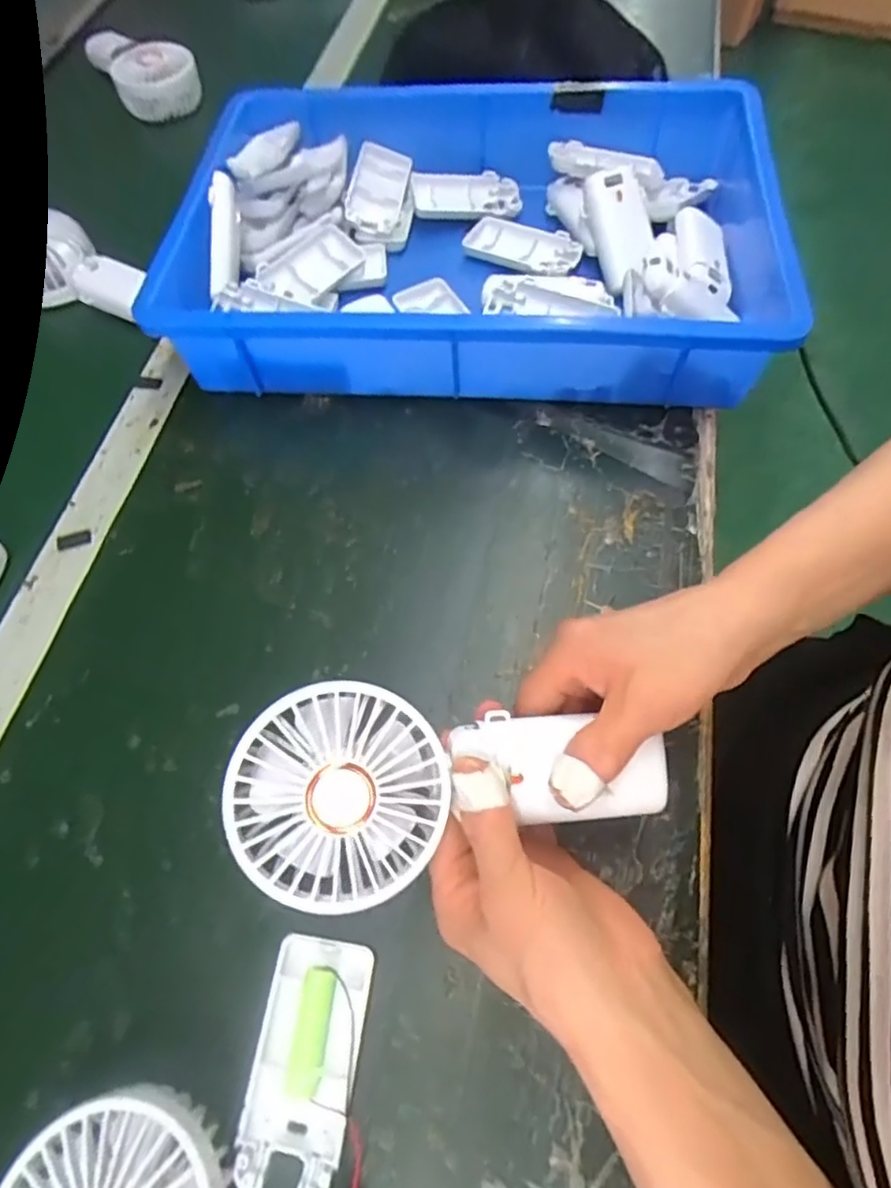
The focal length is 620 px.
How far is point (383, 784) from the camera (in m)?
0.244
